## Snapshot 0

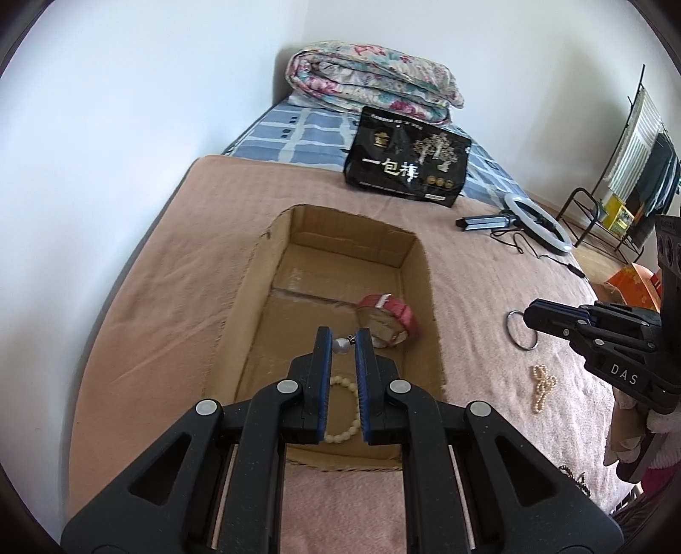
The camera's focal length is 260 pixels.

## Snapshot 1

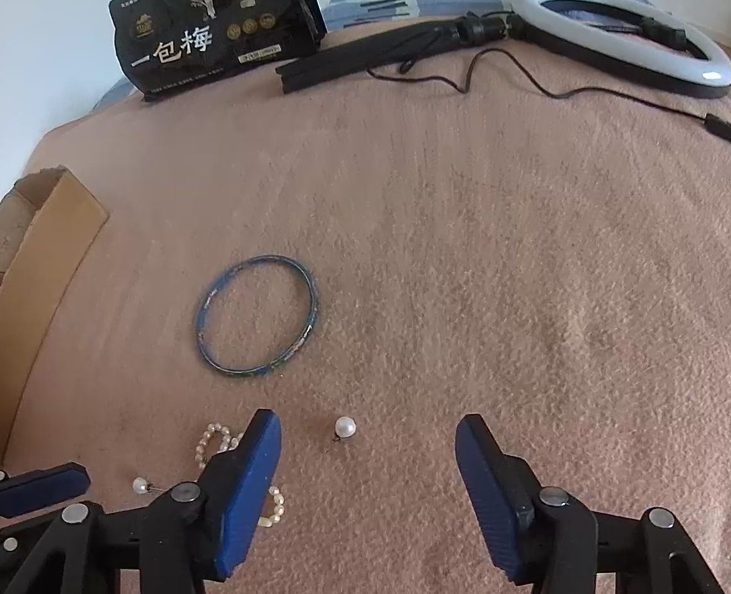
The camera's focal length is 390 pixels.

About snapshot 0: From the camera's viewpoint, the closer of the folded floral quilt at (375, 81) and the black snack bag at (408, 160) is the black snack bag.
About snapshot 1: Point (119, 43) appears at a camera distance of 32 cm.
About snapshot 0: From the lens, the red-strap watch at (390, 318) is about 23 cm away.
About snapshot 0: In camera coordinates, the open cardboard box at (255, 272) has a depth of 24 cm.
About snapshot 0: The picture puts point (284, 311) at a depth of 27 cm.
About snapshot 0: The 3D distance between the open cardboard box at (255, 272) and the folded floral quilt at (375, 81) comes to 98 cm.
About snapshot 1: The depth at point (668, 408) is 13 cm.
